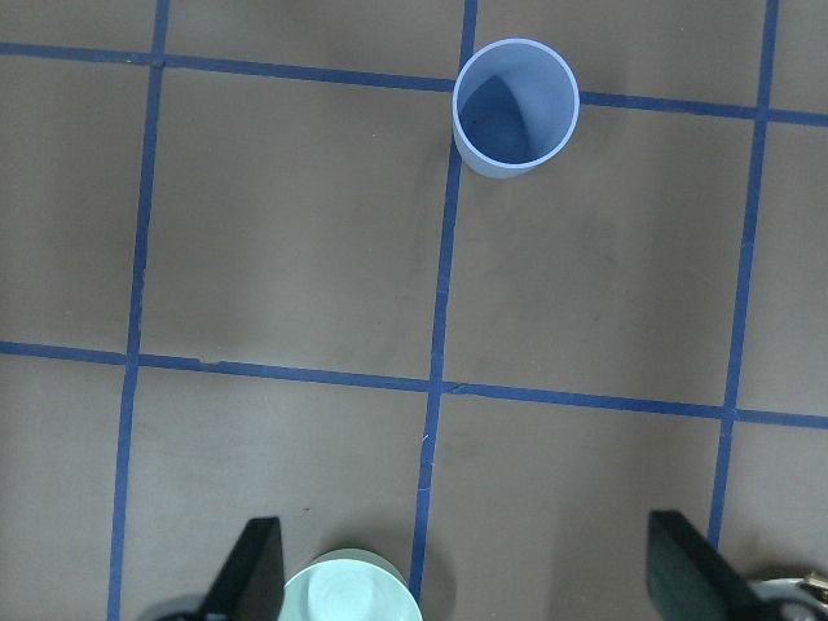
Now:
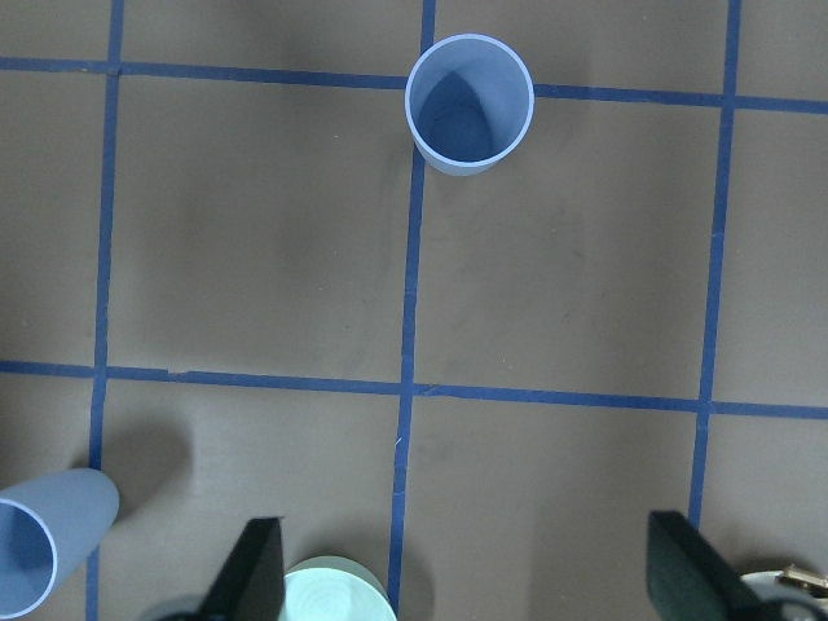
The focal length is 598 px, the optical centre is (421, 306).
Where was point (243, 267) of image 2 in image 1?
[278, 260]
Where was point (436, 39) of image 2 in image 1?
[480, 42]
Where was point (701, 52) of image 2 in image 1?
[737, 65]
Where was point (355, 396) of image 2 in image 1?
[383, 392]
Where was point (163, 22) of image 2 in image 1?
[208, 17]
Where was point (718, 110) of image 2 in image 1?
[751, 122]
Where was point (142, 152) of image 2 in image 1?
[183, 143]
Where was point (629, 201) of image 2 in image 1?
[661, 208]
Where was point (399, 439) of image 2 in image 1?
[426, 435]
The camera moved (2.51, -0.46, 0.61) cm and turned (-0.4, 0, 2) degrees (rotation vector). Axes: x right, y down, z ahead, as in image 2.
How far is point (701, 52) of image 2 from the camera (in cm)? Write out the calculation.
In image 1: (737, 65)
Lens distortion: small
With the camera's turn undone = (737, 65) rotated by (0.4, 0, -2) degrees = (729, 49)
Shift in x = 729 - 701 = 28 px
Pixels from centre = 729 - 421 = 308 px
Depth = (focal length · move right - pixels from centre · move ahead) / shift = (598 · 2.51 - 308 · 0.61) / 28 = (1500.98 - 187.88) / 28 = 1313.1 / 28 = 46.9 cm
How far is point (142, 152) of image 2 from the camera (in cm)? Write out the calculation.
In image 1: (183, 143)
Lens distortion: small
With the camera's turn undone = (183, 143) rotated by (0.4, 0, -2) degrees = (177, 147)
Shift in x = 177 - 142 = 35 px
Pixels from centre = 177 - 421 = -244 px
Depth = (focal length · move right - pixels from centre · move ahead) / shift = (598 · 2.51 - (-244) · 0.61) / 35 = (1500.98 - (-148.84)) / 35 = 1649.82 / 35 = 47.1 cm
